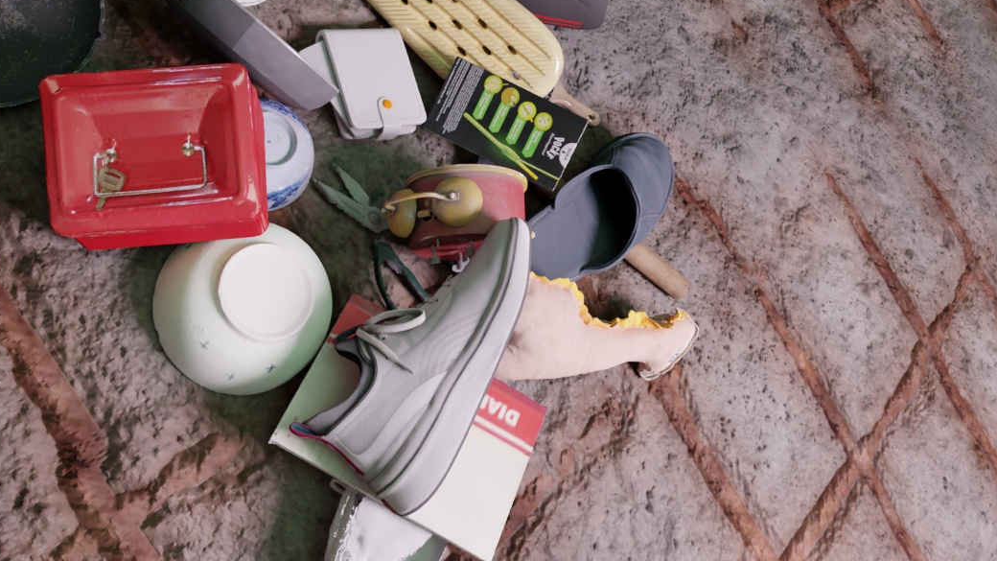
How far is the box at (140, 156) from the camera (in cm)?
70.0
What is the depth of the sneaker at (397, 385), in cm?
72.7
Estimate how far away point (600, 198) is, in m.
0.892
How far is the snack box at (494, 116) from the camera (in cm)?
89.7
